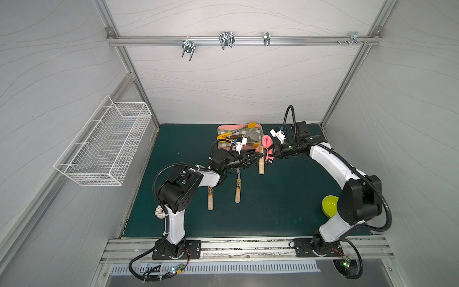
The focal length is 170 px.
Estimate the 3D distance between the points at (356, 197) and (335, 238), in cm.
25.2
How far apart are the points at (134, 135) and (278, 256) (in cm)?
77.6
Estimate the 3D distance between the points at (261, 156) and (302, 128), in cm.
21.3
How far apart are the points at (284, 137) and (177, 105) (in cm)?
73.2
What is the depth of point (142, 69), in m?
0.95
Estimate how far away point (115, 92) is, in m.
0.82
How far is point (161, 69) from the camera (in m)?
0.95
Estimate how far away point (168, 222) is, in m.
0.57
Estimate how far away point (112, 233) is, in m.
0.80
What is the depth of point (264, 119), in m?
1.26
